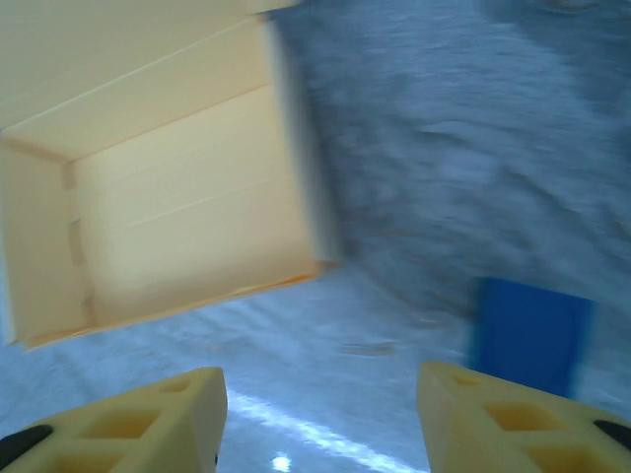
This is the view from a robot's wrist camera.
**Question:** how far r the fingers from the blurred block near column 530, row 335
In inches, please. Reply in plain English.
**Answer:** The blurred block near column 530, row 335 sits 3.1 in from the gripper's fingertips.

